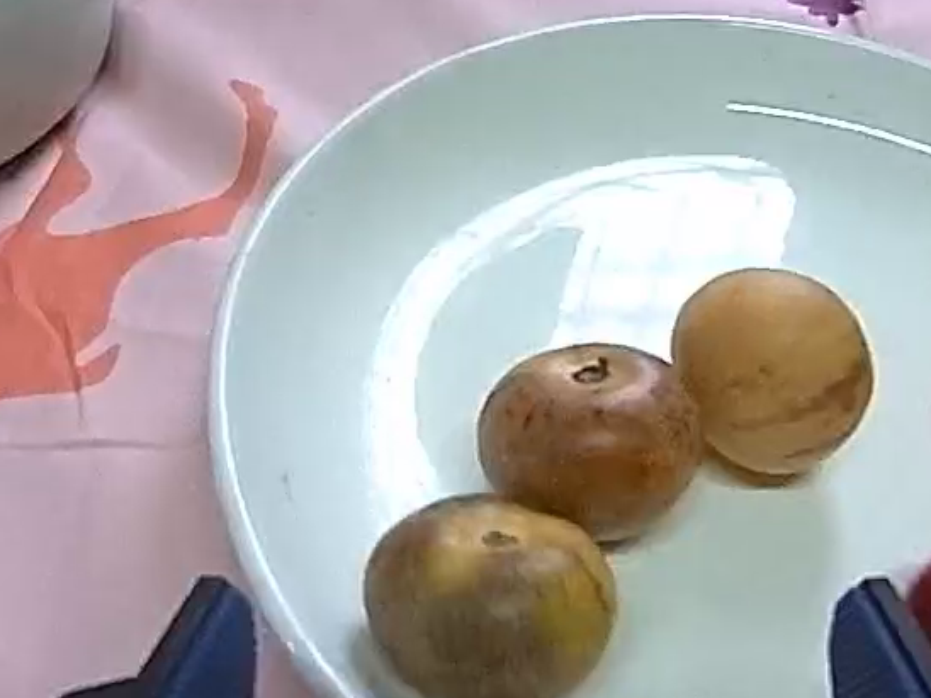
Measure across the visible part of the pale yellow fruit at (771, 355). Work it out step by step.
Physical span ≈ 4.0 cm
Opposite edges: (735, 272), (817, 460)
Apparent span = √((817 − 735)² + (460 − 272)²) = 205 px
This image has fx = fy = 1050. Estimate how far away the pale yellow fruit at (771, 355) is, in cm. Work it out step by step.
Depth = focal length × physical span ÷ apparent span = 1050 × 4.0 ÷ 205 = 20.5 cm
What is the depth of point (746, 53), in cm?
29.4
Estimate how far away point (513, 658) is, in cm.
15.0
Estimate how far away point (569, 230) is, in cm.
26.2
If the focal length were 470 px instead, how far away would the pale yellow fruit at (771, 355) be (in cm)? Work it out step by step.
Depth = focal length × physical span ÷ apparent span = 470 × 4.0 ÷ 205 = 9.2 cm
